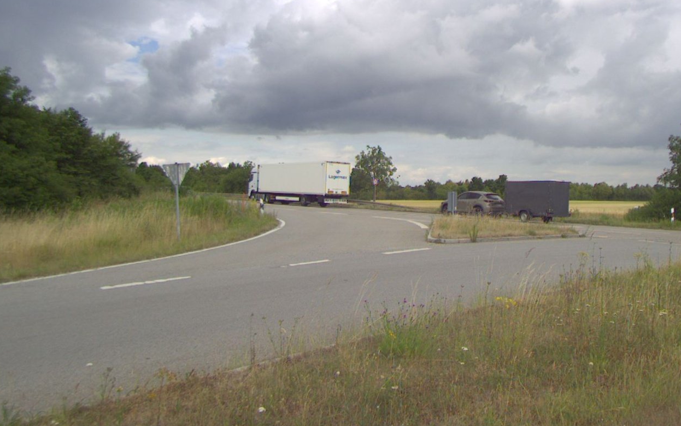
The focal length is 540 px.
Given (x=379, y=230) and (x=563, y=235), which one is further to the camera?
(x=379, y=230)

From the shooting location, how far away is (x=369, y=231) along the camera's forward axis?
16861 millimetres

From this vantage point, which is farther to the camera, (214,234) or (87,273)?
(214,234)

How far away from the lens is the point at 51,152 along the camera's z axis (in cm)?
2906

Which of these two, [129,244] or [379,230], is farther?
[379,230]

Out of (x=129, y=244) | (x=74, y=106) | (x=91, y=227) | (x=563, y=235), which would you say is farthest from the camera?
(x=74, y=106)

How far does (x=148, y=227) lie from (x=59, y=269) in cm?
777

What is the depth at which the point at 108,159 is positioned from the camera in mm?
36845

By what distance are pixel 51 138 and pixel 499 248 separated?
25.5 metres

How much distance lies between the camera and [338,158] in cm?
4683

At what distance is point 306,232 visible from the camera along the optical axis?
17.3 meters

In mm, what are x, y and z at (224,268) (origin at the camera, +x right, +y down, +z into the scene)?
(-2043, 943, 9954)

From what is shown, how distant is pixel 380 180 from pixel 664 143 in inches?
1237

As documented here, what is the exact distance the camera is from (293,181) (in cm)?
5152

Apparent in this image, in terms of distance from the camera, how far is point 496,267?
963 centimetres

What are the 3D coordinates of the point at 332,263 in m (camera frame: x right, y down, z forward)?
(-0.12, 0.90, 10.31)

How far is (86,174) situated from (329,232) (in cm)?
2305

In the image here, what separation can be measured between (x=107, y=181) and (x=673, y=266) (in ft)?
114

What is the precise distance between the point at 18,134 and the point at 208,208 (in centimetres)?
1152

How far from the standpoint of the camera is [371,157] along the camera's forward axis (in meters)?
58.2

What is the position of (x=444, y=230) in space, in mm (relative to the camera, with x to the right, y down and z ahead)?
(2991, 472, 15246)

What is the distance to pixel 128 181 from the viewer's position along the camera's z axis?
37151 millimetres

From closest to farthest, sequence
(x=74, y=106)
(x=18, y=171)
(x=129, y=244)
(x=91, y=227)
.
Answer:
(x=129, y=244) < (x=91, y=227) < (x=18, y=171) < (x=74, y=106)
